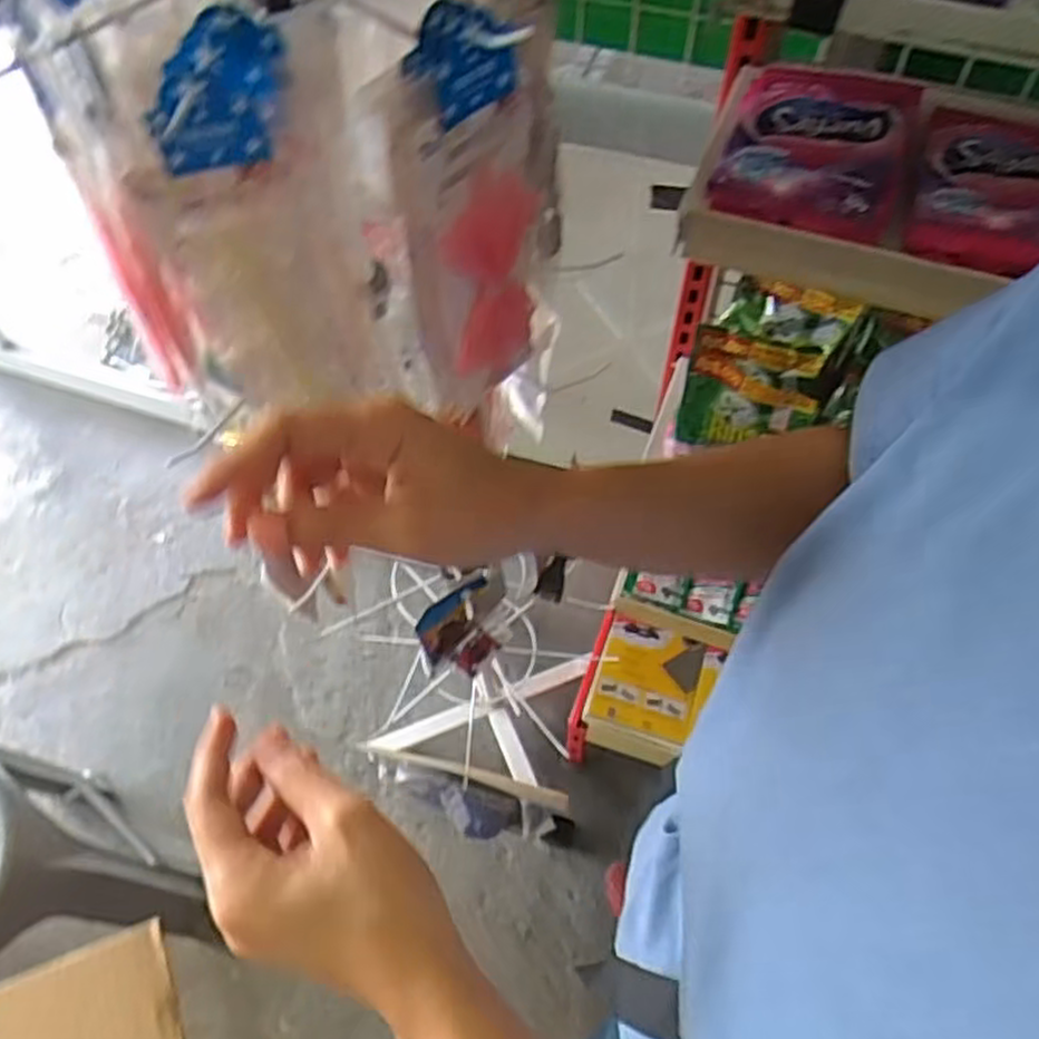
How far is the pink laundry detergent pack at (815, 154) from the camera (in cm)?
60.1
